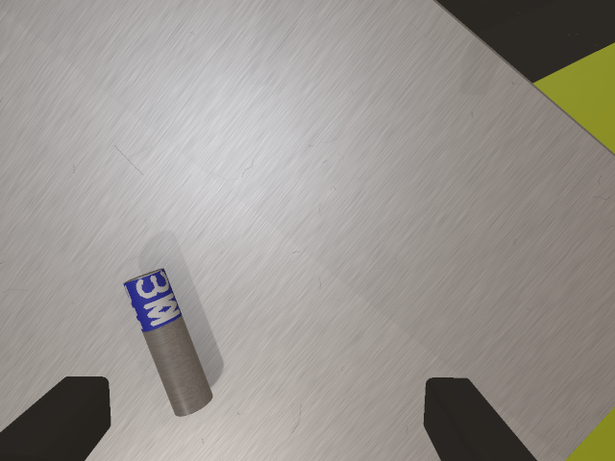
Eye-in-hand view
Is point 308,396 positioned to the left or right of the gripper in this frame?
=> Easy: right.
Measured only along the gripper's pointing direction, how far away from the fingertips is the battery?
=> Around 76 mm forward.
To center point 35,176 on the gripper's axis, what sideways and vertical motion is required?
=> I'd say 116 mm to the left and 56 mm up.
